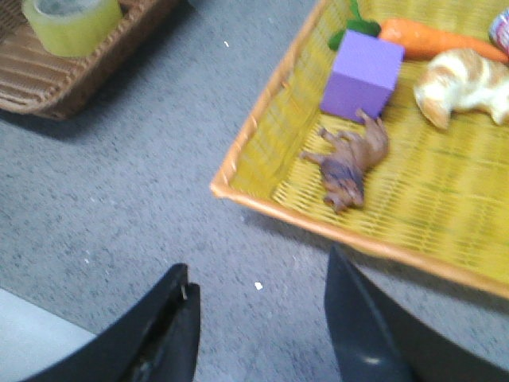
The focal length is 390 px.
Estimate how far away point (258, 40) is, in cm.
51.3
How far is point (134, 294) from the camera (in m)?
0.342
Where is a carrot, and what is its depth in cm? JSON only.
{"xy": [423, 41], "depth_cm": 43.0}
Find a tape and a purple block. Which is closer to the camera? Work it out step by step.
Tape: pixel (69, 27), depth ≈ 46.1 cm
Purple block: pixel (363, 79), depth ≈ 36.6 cm
Comparison: 36.6 < 46.1
Closer: purple block
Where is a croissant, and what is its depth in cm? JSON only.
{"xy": [460, 81], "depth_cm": 38.2}
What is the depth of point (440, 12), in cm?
48.0
